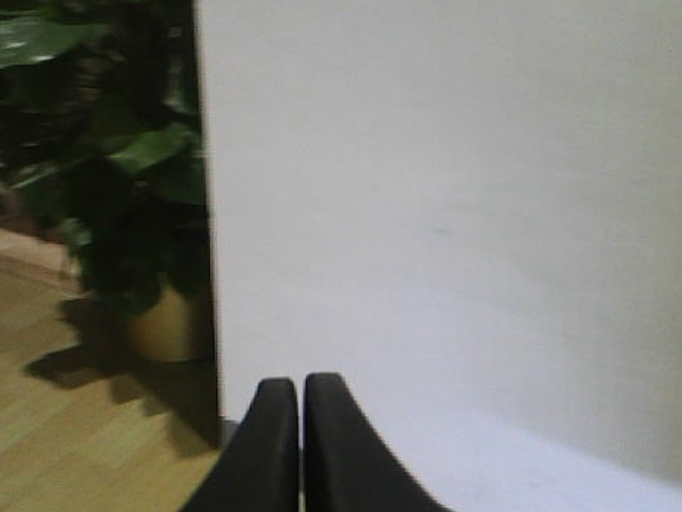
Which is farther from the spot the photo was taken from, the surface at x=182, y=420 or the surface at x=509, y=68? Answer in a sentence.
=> I'd go with the surface at x=182, y=420.
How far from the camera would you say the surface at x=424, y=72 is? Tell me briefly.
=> 1.036 m.
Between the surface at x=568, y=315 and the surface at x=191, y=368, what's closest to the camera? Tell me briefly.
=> The surface at x=568, y=315, by the look of it.
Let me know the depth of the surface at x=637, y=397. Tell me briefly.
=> About 1.078 m.
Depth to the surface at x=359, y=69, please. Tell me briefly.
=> Close to 1.080 m.
